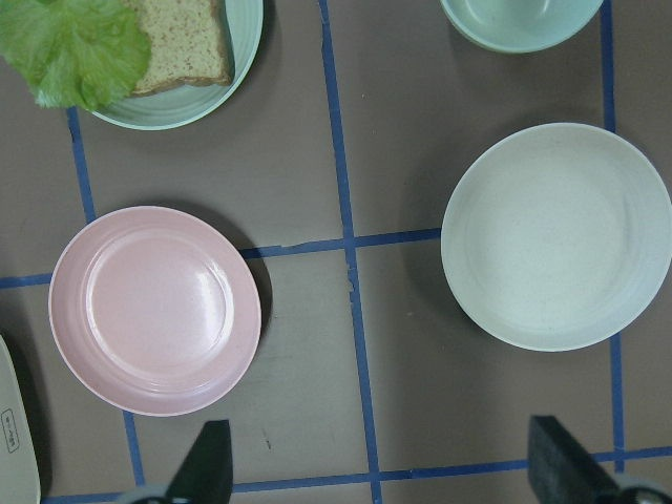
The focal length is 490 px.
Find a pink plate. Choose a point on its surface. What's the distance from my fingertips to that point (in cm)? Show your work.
Where the fingertips would meet: pixel (376, 428), depth ≈ 16.0 cm
Pink plate: pixel (154, 312), depth ≈ 47.8 cm
Forward = object depth − fingertip depth = 47.8 − 16.0 = 31.8 cm
Right of the fingertips ≈ -19.5 cm
Down from the fingertips ≈ 0.2 cm
Distance = √(forward² + right² + down²) = √(31.8² + (-19.5)² + 0.2²) = 37.3 cm
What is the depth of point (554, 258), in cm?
44.9
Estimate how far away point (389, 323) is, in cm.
47.2
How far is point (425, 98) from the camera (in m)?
0.44
